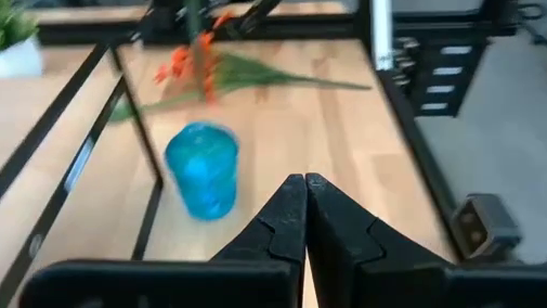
The width across the blue vase at (200, 153) works out to 62 mm.
The blue vase at (200, 153) appears at a camera distance of 322 mm.
